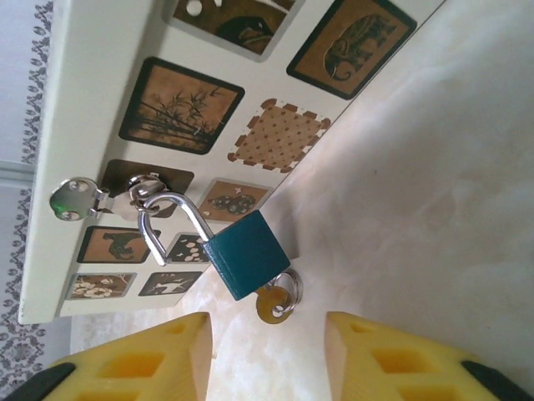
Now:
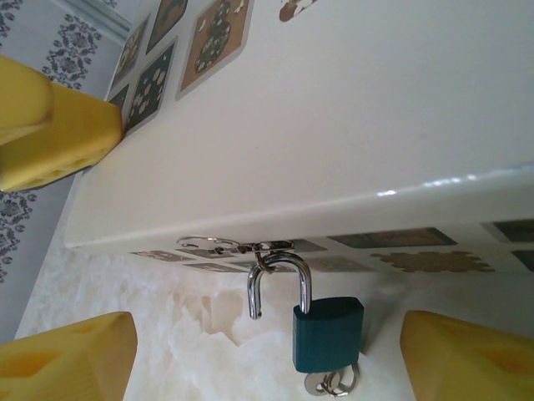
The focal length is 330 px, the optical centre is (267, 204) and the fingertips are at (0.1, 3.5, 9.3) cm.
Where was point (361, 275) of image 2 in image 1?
[264, 206]
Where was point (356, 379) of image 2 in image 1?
[299, 286]
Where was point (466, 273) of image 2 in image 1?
[319, 139]
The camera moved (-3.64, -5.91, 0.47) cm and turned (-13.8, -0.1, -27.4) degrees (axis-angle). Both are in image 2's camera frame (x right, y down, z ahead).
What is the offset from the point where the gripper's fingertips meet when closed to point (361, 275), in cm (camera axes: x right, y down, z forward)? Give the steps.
Match in image 1: (264, 206)
Lens distortion: small
Corrected for the turn = (264, 206) rotated by (13.8, 0.1, 27.4) degrees = (283, 127)
Shift in y = 127 − 275 = -148 px
Pixels from centre = 127 − 204 = -77 px
Depth = (focal length × move down − pixels from centre × move ahead) ÷ shift = (330 × (-5.91) − (-77) × 0.47) ÷ (-148) = (-1950.3 − (-36.19)) ÷ (-148) = -1914.11 ÷ (-148) = 12.9 cm
Right of the camera = (x − centre x) × depth ÷ focal length = (361 − 267) × 12.9 ÷ 330 = 3.7 cm
Down from the camera = (y − centre y) × depth ÷ focal length = (275 − 204) × 12.9 ÷ 330 = 2.8 cm
Offset = (right, down, depth) − fingertips = (3.7, 2.8, 12.9) − (0.1, 3.5, 9.3) = (3.6, -0.7, 3.6) cm
Would closing now pinch that exact spot? no
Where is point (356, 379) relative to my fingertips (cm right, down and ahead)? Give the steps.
Match in image 1: (299, 286)
Lens distortion: small
Corrected for the turn = (299, 286) rotated by (13.8, 0.1, 27.4) degrees = (277, 213)
Shift in y = 213 − 379 = -166 px
Pixels from centre = 213 − 204 = 9 px
Depth = (focal length × move down − pixels from centre × move ahead) ÷ shift = (330 × (-5.91) − 9 × 0.47) ÷ (-166) = (-1950.3 − 4.23) ÷ (-166) = -1954.53 ÷ (-166) = 11.8 cm
Right of the camera = (x − centre x) × depth ÷ focal length = (356 − 267) × 11.8 ÷ 330 = 3.2 cm
Down from the camera = (y − centre y) × depth ÷ focal length = (379 − 204) × 11.8 ÷ 330 = 6.3 cm
Offset = (right, down, depth) − fingertips = (3.2, 6.3, 11.8) − (0.1, 3.5, 9.3) = (3.1, 2.8, 2.5) cm
Would closing now pinch that exact spot? no
